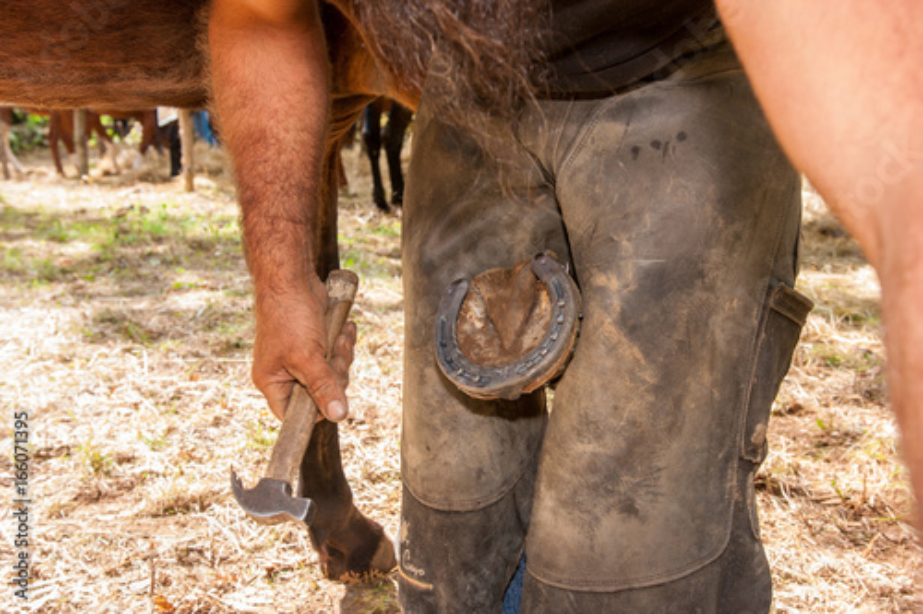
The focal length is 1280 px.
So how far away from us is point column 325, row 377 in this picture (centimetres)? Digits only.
132
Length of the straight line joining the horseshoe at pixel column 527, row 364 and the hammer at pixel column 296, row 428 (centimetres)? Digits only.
26
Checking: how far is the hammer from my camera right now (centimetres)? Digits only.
131
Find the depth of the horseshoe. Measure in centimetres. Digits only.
120
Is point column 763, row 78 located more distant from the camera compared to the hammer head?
Nope
